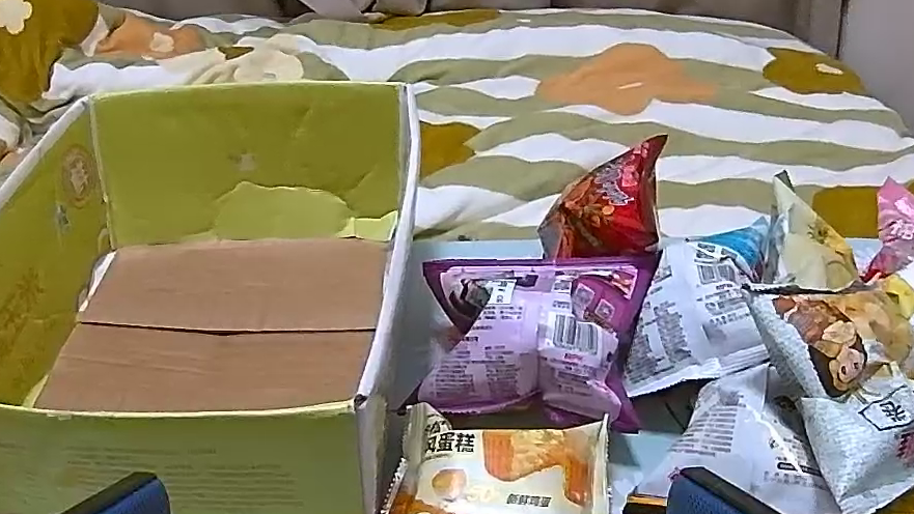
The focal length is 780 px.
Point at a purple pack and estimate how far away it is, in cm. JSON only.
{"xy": [543, 327], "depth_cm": 39.5}
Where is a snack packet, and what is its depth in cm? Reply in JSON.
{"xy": [479, 501], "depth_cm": 34.1}
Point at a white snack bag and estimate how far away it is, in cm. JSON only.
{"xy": [692, 333], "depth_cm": 40.7}
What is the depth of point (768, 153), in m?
1.00
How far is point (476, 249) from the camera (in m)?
0.57
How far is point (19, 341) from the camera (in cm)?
43.8
